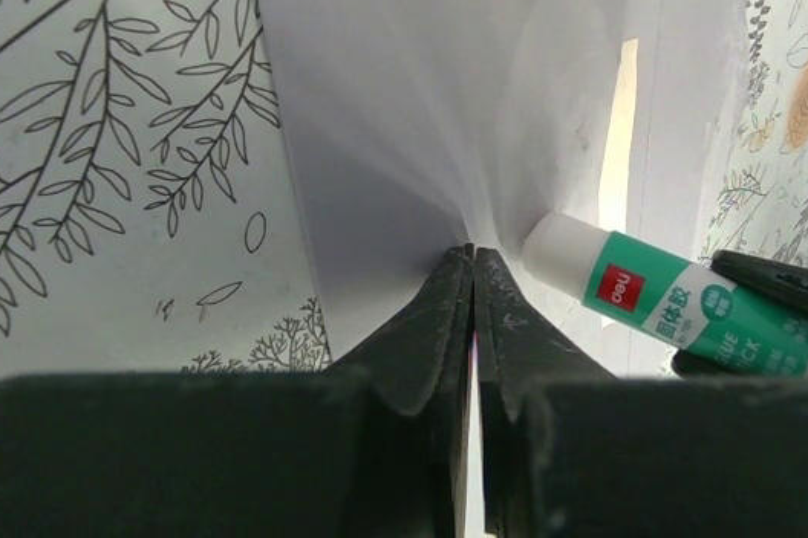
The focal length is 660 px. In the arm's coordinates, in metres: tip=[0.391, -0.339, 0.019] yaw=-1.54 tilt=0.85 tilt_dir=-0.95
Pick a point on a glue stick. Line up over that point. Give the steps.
Glue stick: pixel (658, 292)
Going straight down, the gripper lands at: (457, 251)
Offset right in the image ~ 0.023 m
Offset up in the image ~ -0.003 m
Image right, in the arm's axes = (cos(yaw), sin(yaw)) = (cos(-1.54), sin(-1.54)) = (0.031, -1.000)
Image up, in the arm's axes = (-sin(yaw), cos(yaw)) = (1.000, 0.031)
Move = offset right * image right + offset up * image up = 0.023 * (0.031, -1.000) + (-0.003) * (1.000, 0.031) = (-0.002, -0.023) m
Goal = tip + move = (0.391, -0.339) + (-0.002, -0.023) = (0.389, -0.362) m
Length of the move = sqrt((-0.002)**2 + (-0.023)**2) = 0.023 m
Lined up before moving (within 0.02 m)? 0.023 >= 0.02, so no
